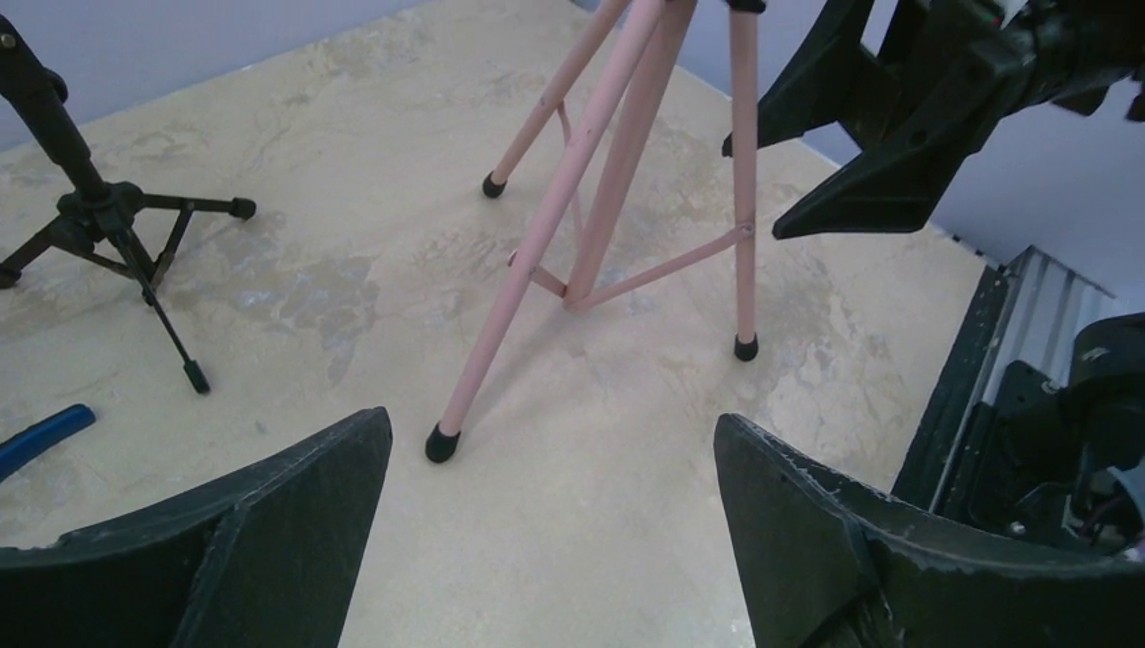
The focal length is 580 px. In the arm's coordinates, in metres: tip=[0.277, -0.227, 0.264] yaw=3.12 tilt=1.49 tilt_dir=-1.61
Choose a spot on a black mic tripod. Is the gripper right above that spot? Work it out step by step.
Black mic tripod: at (101, 208)
Where the gripper would land: (490, 618)
Offset right in the image ~ -0.251 m
Offset up in the image ~ 0.189 m
Image right, in the arm's axes = (cos(yaw), sin(yaw)) = (cos(3.12), sin(3.12)) = (-1.000, 0.022)
Image up, in the arm's axes = (-sin(yaw), cos(yaw)) = (-0.022, -1.000)
Move = offset right * image right + offset up * image up = -0.251 * (-1.000, 0.022) + 0.189 * (-0.022, -1.000) = (0.247, -0.195) m
Goal = tip + move = (0.277, -0.227) + (0.247, -0.195) = (0.524, -0.422) m
Distance to move = sqrt(0.247**2 + (-0.195)**2) = 0.315 m
Lined up (within 0.02 m)? 0.315 >= 0.02, so no
